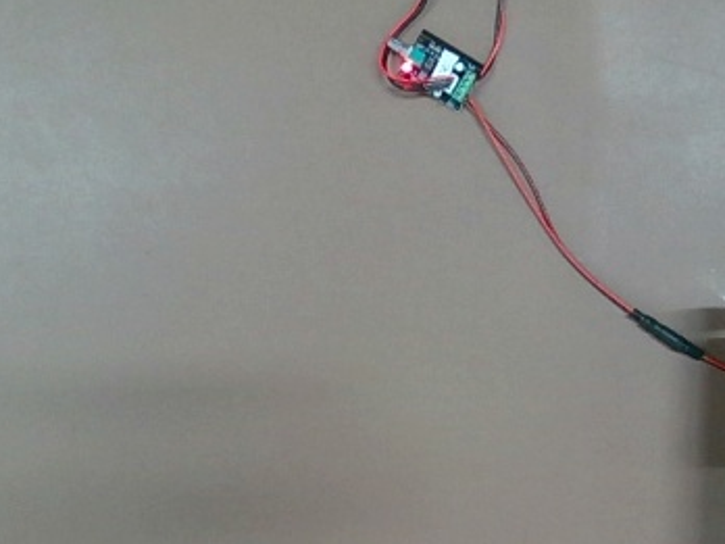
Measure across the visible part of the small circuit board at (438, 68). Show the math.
Real size ≈ 4.8 cm
Edges: (411, 51), (471, 89)
Apparent size = √((471 − 411)² + (89 − 51)²) = 71 px
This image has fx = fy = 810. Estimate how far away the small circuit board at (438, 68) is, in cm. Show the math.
Depth = focal length × real size / apparent size = 810 × 4.8 / 71 = 54.8 cm
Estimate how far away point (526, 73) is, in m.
0.557
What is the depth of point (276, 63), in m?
0.567
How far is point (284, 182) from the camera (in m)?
0.580
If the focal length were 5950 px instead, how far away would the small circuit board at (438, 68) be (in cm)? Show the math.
Depth = focal length × real size / apparent size = 5950 × 4.8 / 71 = 402.3 cm
